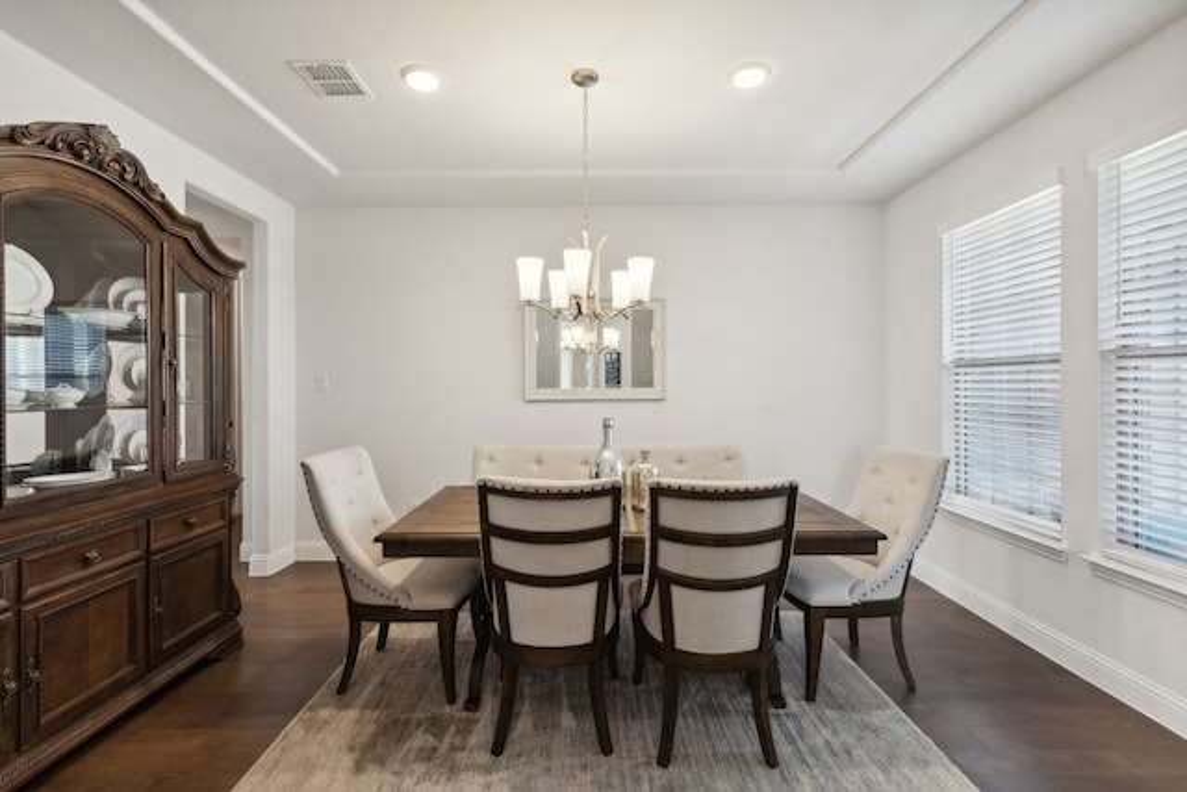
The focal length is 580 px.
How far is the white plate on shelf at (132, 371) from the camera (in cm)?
220.9
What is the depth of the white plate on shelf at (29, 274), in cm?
184.0
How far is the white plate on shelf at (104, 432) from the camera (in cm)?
211.7
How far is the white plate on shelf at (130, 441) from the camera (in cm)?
219.5
